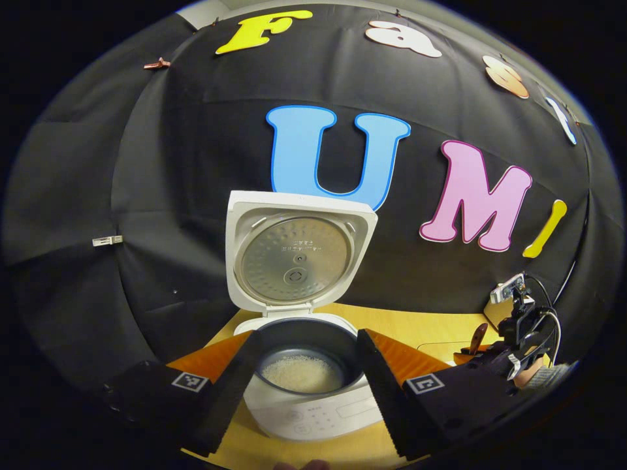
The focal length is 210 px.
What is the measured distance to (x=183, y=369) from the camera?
74 mm

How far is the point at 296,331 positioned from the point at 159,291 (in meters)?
0.52

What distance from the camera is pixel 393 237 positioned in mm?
517

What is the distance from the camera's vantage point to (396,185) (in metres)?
0.45

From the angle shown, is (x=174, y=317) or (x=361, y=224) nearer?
(x=361, y=224)

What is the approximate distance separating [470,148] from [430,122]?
0.415 feet

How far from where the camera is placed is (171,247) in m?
0.56

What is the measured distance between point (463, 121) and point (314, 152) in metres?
0.40

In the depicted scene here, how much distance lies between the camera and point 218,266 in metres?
0.64

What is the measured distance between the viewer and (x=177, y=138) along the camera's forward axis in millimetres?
449

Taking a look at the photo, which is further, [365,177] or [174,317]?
[174,317]

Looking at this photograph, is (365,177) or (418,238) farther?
(418,238)

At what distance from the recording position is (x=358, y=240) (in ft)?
1.18

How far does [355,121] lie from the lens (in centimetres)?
39.9

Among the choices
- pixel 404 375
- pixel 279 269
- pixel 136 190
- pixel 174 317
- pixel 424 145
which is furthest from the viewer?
pixel 174 317

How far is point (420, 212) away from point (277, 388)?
51.2 cm

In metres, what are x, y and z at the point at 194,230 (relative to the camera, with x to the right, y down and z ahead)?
(-0.370, -0.020, 0.575)

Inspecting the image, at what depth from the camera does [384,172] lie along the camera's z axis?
442mm

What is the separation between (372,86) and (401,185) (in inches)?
11.34

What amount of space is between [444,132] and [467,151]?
0.260 feet

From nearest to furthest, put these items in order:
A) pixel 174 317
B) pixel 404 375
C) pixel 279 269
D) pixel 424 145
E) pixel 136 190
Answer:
pixel 404 375 → pixel 279 269 → pixel 424 145 → pixel 136 190 → pixel 174 317

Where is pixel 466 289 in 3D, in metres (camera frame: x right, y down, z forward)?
(0.537, 0.211, 0.564)

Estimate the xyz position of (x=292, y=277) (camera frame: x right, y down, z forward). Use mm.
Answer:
(-37, 84, 358)
